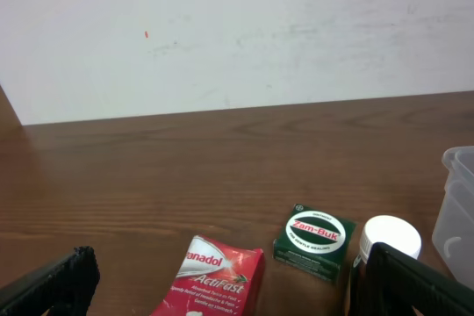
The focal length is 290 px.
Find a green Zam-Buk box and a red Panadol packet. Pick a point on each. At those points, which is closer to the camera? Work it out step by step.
Green Zam-Buk box: at (312, 242), depth: about 26.7 cm
Red Panadol packet: at (216, 284), depth: about 22.9 cm
Compare the depths: 22.9 < 26.7
Answer: red Panadol packet
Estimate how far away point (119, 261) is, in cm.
30.4
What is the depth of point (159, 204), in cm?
37.9
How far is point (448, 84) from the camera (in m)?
0.558
